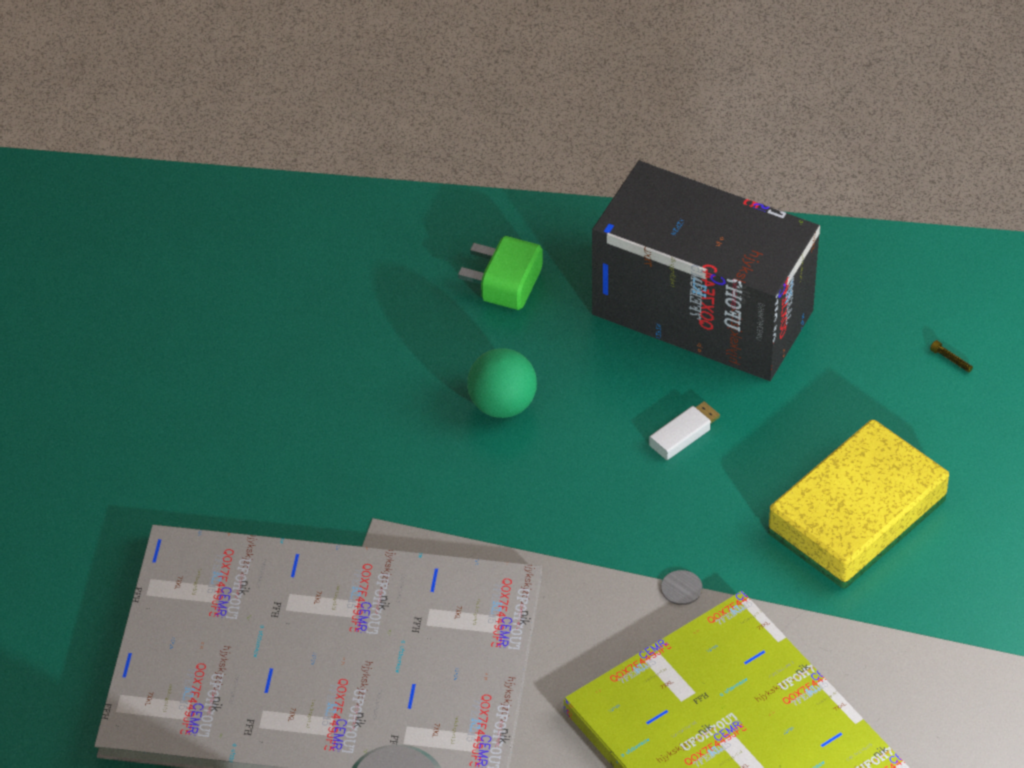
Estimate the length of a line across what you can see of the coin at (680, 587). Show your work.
Real size ≈ 2.4 cm
Edge pixels: (661, 587), (701, 587)
Size in the image = 701 − 661 = 40 px
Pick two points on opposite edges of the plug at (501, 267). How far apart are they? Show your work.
Real size ≈ 4.5 cm
Edge pixels: (485, 300), (516, 239)
Size in the image = √((516 − 485)² + (300 − 239)²) = 68 px
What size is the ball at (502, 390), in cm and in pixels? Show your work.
Real size ≈ 4.2 cm
Edge pixels: (502, 348), (502, 417)
Size in the image = 417 − 348 = 69 px
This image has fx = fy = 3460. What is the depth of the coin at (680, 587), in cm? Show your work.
Distance = focal length × real size ÷ size in the image = 3460 × 2.4 ÷ 40 = 207.6 cm
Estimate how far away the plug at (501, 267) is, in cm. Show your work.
Distance = focal length × real size ÷ size in the image = 3460 × 4.5 ÷ 68 = 229.0 cm
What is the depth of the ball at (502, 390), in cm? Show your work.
Distance = focal length × real size ÷ size in the image = 3460 × 4.2 ÷ 69 = 210.6 cm
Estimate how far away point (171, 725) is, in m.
1.98
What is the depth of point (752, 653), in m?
2.01
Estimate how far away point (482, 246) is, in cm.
221.3
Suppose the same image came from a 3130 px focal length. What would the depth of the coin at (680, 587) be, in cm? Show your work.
Distance = focal length × real size ÷ size in the image = 3130 × 2.4 ÷ 40 = 187.8 cm
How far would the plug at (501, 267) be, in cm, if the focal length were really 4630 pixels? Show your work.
Distance = focal length × real size ÷ size in the image = 4630 × 4.5 ÷ 68 = 306.4 cm
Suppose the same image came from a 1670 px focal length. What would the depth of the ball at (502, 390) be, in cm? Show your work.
Distance = focal length × real size ÷ size in the image = 1670 × 4.2 ÷ 69 = 101.7 cm
